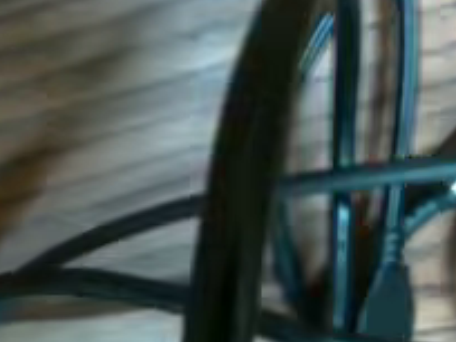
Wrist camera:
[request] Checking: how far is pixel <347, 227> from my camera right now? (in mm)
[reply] Somewhere near 156mm.
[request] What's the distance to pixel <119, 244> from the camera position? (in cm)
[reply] The camera is 15.6cm from pixel <119, 244>.
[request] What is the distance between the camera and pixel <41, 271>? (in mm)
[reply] About 152mm from the camera.
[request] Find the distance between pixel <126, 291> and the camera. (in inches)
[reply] Looks like 6.1in.
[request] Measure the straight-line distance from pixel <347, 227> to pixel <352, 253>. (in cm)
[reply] 0.7cm or so.
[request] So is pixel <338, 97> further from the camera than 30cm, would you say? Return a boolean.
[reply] false
